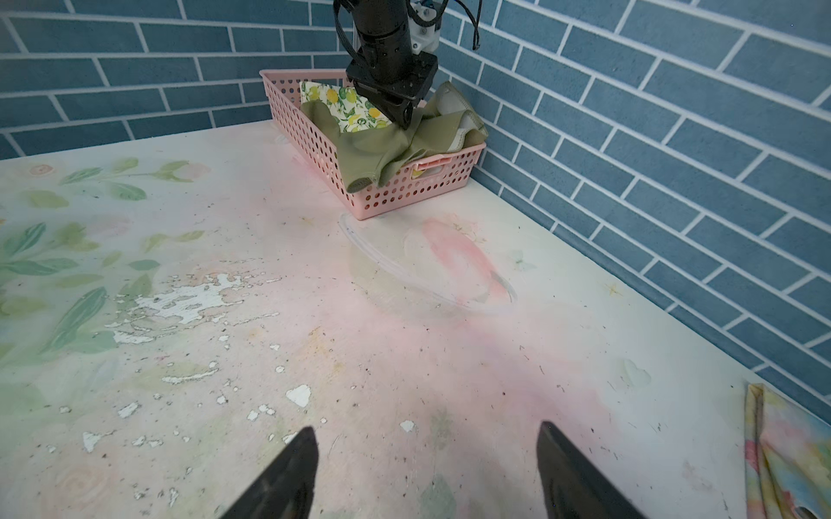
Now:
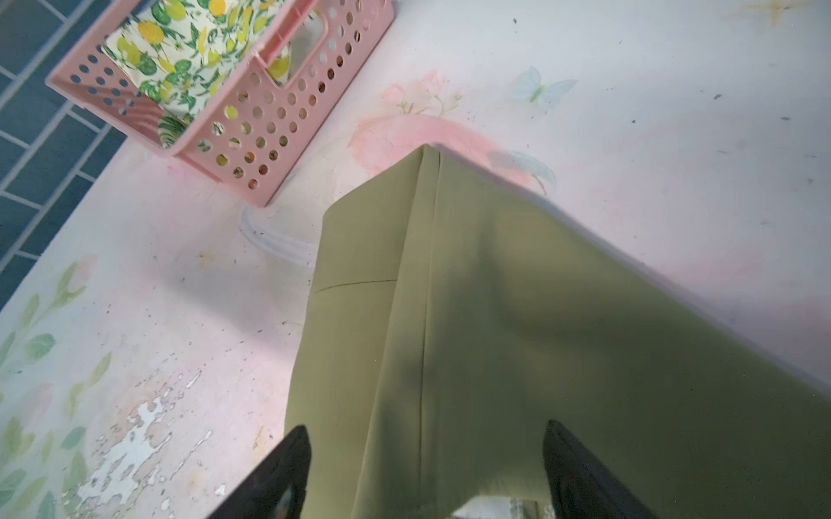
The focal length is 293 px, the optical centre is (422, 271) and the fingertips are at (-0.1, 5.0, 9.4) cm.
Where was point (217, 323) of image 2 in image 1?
[303, 259]
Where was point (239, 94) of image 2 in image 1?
[397, 170]
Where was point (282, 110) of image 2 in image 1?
[403, 187]
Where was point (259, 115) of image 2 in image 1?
[395, 183]
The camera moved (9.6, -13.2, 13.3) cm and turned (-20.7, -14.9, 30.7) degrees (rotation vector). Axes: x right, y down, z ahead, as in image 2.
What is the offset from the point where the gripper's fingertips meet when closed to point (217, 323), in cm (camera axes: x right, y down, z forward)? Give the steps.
Same point in image 1: (303, 259)
Lens distortion: small
Corrected for the turn = (303, 259) rotated by (20.7, 14.9, -30.7) degrees = (362, 200)
Disparity in x = 362 - 217 = 145 px
Pixels from centre = 362 - 422 = -60 px
Depth = (focal length * move right - pixels from centre * move ahead) / disparity = (293 * 9.6 - (-60) * 13.3) / 145 = (2812.8 - (-798)) / 145 = 3610.8 / 145 = 24.9 cm
Right of the camera ≈ -17.5 cm
Down from the camera ≈ 4.2 cm
From the fingertips = (right, down, depth) - fingertips = (-17.5, 4.2, 24.9) - (-0.1, 5.0, 9.4) = (-17.4, -0.8, 15.5) cm
If I closed now, would that point be between the fingertips? no
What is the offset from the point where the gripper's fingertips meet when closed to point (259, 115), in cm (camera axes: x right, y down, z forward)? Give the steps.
Same point in image 1: (395, 183)
Lens distortion: small
Corrected for the turn = (395, 183) rotated by (20.7, 14.9, -30.7) degrees = (391, 66)
Disparity in x = 391 - 259 = 132 px
Pixels from centre = 391 - 422 = -31 px
Depth = (focal length * move right - pixels from centre * move ahead) / disparity = (293 * 9.6 - (-31) * 13.3) / 132 = (2812.8 - (-412.3)) / 132 = 3225.1 / 132 = 24.4 cm
Right of the camera ≈ -13.6 cm
Down from the camera ≈ -12.2 cm
From the fingertips = (right, down, depth) - fingertips = (-13.6, -12.2, 24.4) - (-0.1, 5.0, 9.4) = (-13.5, -17.2, 15.0) cm
If I closed now, would that point be between the fingertips? no
